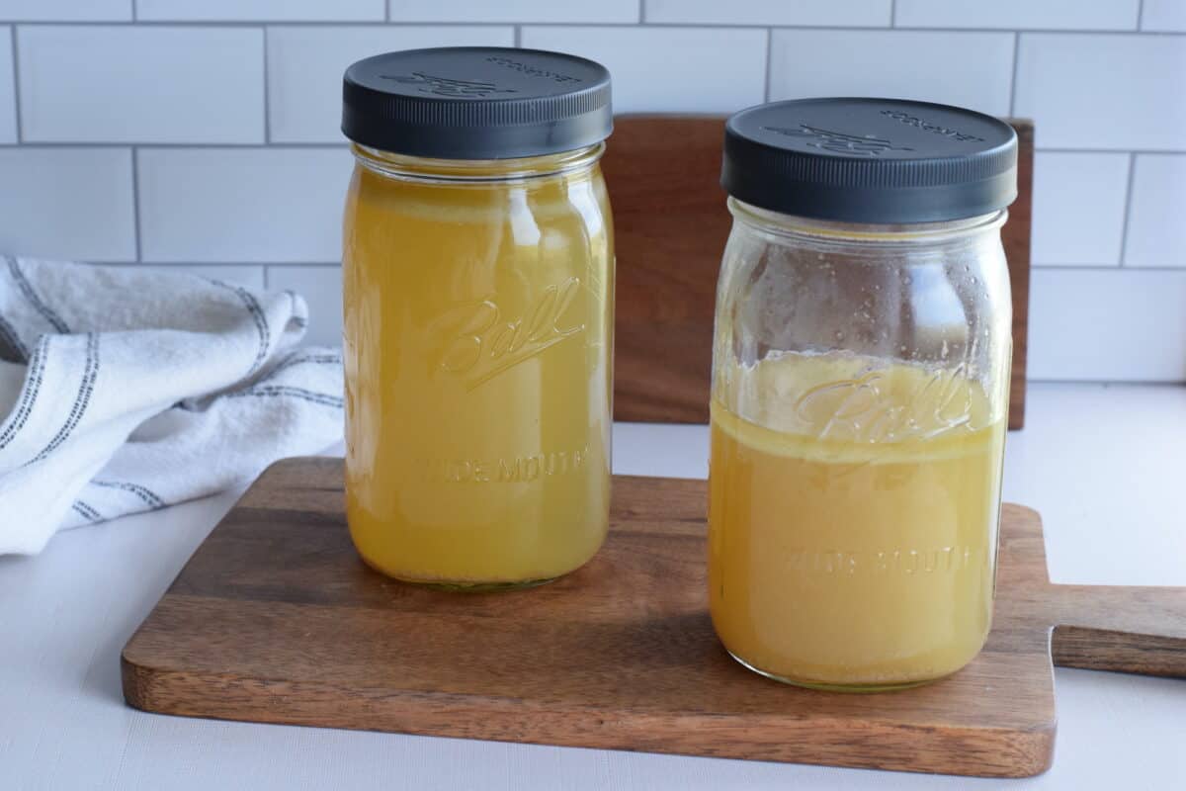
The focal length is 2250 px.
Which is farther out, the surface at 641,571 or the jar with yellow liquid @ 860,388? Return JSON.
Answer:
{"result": "surface at 641,571"}
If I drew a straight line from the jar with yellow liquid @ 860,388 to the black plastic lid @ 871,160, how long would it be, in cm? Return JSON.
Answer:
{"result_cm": 7.9}
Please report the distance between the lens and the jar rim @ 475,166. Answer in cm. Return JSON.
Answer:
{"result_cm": 75.9}
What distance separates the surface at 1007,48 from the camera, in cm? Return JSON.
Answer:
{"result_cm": 100.4}
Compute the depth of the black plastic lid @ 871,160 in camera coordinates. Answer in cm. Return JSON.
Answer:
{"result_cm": 67.9}
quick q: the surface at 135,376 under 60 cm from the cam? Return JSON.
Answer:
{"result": false}
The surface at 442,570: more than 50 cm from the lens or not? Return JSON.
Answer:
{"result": true}
